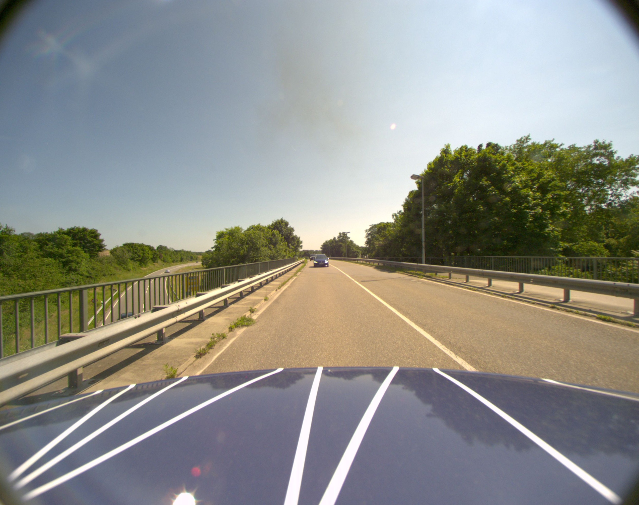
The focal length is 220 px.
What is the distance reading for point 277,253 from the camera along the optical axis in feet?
102

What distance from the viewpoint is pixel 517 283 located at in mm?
7042

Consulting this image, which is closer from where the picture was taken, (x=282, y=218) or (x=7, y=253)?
(x=7, y=253)

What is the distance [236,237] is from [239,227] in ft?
21.9

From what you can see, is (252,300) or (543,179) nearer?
(252,300)

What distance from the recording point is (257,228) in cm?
3277

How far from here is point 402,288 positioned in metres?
9.93

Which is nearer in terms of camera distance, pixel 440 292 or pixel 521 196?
pixel 440 292

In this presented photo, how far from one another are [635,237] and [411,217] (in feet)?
113

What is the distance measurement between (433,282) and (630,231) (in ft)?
135

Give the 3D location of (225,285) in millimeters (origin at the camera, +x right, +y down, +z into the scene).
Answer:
(-3692, 1162, 8665)

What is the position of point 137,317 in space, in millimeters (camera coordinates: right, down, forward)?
(-3682, 1252, 4505)

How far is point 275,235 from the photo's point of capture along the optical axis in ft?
109

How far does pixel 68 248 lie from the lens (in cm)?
3968

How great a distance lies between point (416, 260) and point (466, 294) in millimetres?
19773

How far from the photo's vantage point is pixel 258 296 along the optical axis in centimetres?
877

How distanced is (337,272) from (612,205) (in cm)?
3395

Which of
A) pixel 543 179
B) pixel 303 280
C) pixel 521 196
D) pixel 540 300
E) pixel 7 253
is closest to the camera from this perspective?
pixel 540 300

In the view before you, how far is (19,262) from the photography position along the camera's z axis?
74.9 ft

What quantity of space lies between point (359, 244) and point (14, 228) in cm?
6650

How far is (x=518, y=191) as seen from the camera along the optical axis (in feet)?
53.9

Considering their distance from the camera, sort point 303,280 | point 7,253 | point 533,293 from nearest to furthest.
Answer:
point 533,293 → point 303,280 → point 7,253

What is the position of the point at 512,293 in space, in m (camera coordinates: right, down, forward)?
(6.69, 1.34, 7.84)
